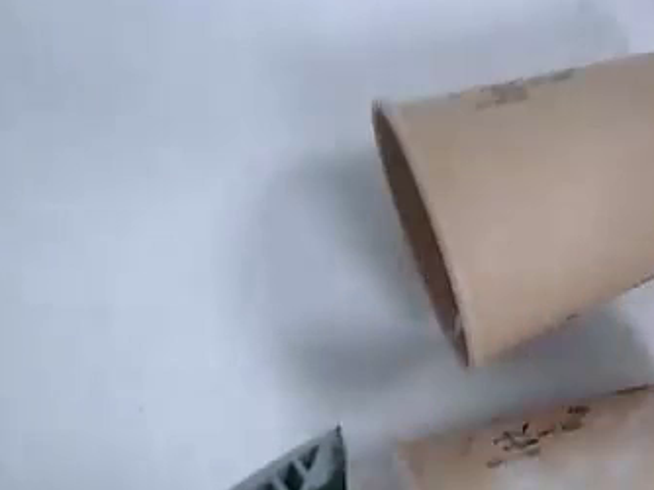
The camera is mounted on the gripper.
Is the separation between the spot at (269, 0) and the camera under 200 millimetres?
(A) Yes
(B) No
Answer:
(B) No
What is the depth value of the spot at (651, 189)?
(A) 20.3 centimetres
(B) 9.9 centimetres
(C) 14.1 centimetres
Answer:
(A) 20.3 centimetres
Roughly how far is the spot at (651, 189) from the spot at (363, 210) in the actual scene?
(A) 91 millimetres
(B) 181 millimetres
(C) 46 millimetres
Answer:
(A) 91 millimetres
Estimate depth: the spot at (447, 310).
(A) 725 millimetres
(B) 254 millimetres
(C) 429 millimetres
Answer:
(B) 254 millimetres
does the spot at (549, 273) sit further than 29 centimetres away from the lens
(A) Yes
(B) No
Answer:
(B) No
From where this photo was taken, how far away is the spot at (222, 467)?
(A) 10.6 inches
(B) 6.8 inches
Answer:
(A) 10.6 inches
